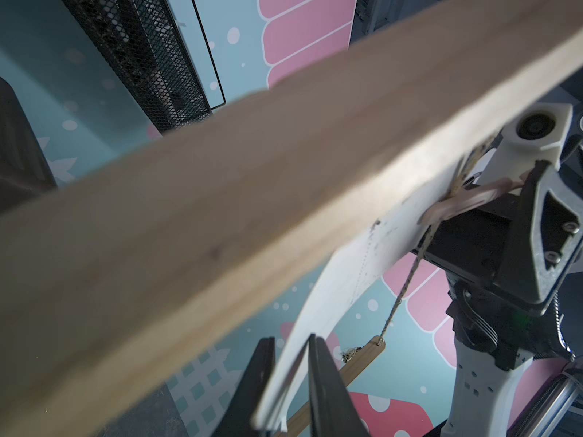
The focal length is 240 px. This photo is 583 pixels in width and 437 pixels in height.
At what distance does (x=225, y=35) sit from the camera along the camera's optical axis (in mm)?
494

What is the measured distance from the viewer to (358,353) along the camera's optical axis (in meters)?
0.479

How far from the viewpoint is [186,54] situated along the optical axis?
303 millimetres

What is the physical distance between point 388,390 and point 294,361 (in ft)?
2.383

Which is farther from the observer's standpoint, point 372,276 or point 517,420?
point 517,420

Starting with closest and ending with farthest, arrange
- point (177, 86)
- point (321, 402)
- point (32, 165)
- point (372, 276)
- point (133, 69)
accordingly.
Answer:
1. point (321, 402)
2. point (372, 276)
3. point (32, 165)
4. point (133, 69)
5. point (177, 86)

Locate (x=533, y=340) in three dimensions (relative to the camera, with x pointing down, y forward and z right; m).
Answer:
(0.109, 0.237, 0.230)

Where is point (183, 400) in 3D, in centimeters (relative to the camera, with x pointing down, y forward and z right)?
(44.9, 65.2, -28.6)

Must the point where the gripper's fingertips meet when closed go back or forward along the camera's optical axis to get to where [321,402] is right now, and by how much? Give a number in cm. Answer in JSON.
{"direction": "back", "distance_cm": 3.2}

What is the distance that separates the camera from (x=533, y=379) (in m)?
0.649

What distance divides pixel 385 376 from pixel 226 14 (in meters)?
0.884

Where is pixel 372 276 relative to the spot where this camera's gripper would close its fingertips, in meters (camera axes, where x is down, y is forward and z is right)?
(-0.011, 0.072, 0.056)

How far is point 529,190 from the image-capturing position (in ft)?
0.438

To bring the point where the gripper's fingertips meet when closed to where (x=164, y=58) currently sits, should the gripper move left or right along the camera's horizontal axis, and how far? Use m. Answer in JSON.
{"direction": "left", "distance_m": 0.156}

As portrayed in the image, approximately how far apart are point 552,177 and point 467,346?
243 mm

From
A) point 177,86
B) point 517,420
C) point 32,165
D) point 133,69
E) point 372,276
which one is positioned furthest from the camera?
point 517,420

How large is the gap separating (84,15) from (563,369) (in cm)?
113.3

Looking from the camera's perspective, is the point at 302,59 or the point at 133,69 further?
the point at 302,59

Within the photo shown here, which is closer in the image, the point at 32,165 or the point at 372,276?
the point at 372,276

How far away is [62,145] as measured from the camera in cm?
45.3

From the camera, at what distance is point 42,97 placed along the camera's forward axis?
38.3cm

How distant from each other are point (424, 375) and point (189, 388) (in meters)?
0.630

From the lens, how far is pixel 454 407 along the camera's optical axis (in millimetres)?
330

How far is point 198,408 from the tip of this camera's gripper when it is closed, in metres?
0.731

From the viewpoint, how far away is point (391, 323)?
70.7 cm

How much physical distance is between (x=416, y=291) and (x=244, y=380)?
77.6cm

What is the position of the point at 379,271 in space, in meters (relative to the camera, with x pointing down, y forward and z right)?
(0.036, 0.177, 0.063)
